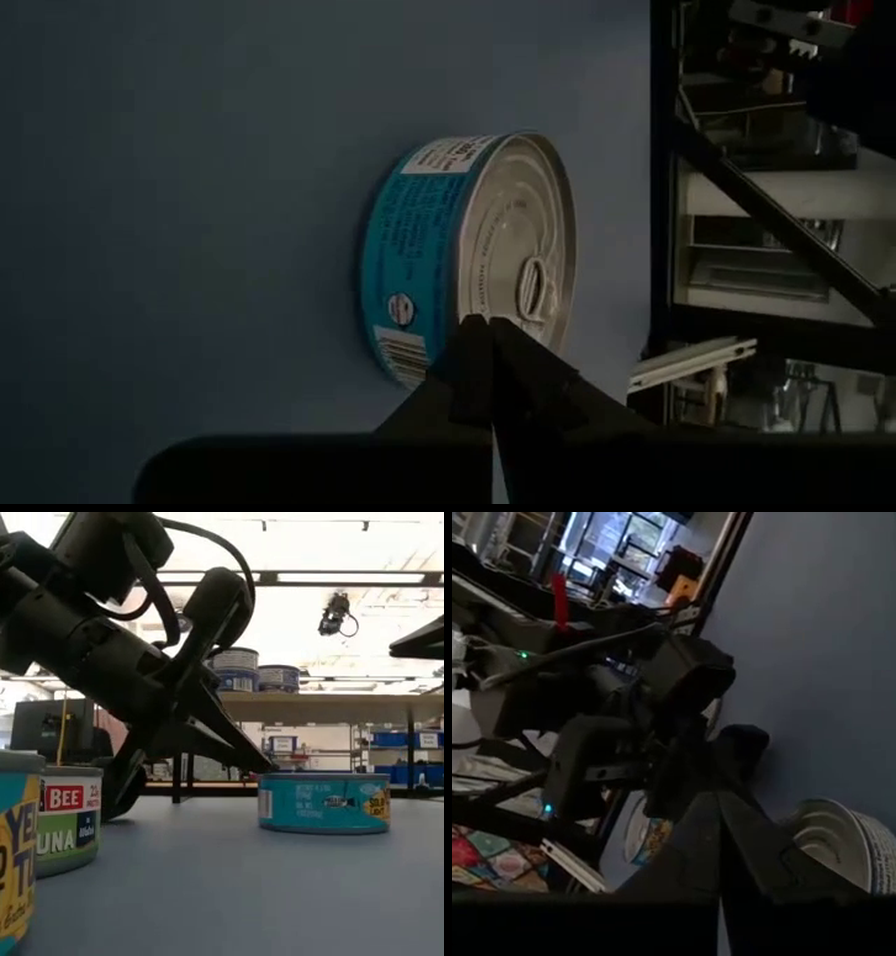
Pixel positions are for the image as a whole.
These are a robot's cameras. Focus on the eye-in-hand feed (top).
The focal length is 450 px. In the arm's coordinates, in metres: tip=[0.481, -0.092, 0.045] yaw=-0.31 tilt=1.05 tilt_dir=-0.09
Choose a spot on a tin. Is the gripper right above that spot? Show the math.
Tin: at (469, 252)
Where the gripper would land: (413, 321)
Gap right in the picture ~ 0.006 m
Gap up in the picture ~ 0.019 m
Picture right, in the arm's axes = (cos(yaw), sin(yaw)) = (cos(-0.31), sin(-0.31)) = (0.952, -0.305)
Picture up, in the arm's axes = (-sin(yaw), cos(yaw)) = (0.305, 0.952)
Move = gap right * picture right + gap up * picture up = 0.006 * (0.952, -0.305) + 0.019 * (0.305, 0.952) = (0.012, 0.016) m
New position = tip + move = (0.481, -0.092) + (0.012, 0.016) = (0.493, -0.076) m
Length of the move = sqrt(0.012**2 + 0.016**2) = 0.02000 m
Lined up (within 0.02 m)? 0.02000 >= 0.02, so no
